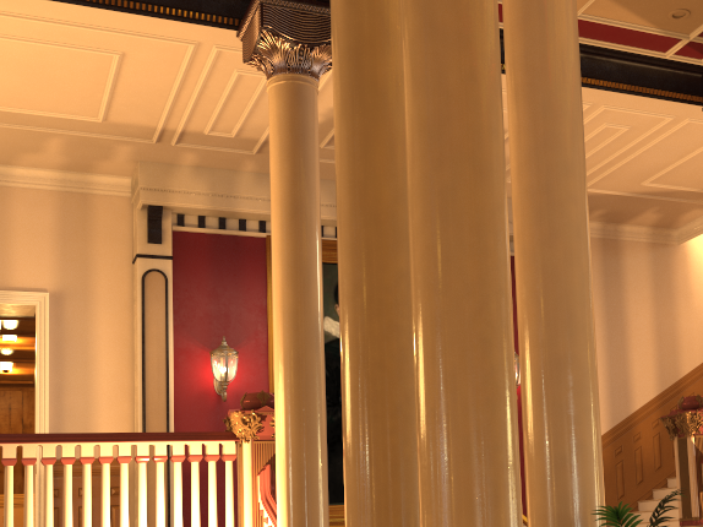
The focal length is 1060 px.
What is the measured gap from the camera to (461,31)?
3.80 m

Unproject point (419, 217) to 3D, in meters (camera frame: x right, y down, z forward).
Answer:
(0.23, -0.15, 3.70)

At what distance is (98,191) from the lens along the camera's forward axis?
12.8 metres

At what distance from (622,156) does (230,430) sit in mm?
5937

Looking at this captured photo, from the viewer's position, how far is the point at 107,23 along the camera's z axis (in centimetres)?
940

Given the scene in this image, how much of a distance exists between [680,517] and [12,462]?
5.94 m

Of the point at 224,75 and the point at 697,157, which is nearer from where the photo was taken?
the point at 224,75

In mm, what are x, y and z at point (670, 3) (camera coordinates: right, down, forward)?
(2534, -2097, 8645)

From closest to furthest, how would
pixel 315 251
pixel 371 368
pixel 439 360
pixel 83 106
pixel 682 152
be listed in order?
1. pixel 439 360
2. pixel 371 368
3. pixel 315 251
4. pixel 83 106
5. pixel 682 152

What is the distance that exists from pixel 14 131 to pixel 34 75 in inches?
55.0

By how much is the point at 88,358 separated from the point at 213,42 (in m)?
4.20

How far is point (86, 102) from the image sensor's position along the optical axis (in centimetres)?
1087

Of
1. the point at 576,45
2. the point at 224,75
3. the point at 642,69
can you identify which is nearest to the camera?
the point at 576,45

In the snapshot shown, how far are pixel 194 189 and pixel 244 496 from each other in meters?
4.84

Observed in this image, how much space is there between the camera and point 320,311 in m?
7.71

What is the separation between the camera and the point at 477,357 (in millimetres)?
3498

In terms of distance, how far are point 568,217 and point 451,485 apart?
173 cm

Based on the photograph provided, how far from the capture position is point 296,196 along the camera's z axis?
7.83 metres

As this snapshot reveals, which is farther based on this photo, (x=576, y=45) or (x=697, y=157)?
(x=697, y=157)

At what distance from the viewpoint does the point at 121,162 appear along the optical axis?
12.4 meters

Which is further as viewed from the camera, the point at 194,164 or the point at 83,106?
the point at 194,164

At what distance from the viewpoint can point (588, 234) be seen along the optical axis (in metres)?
4.79

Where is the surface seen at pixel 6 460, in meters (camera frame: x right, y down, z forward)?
(-2.43, 1.44, 8.08)
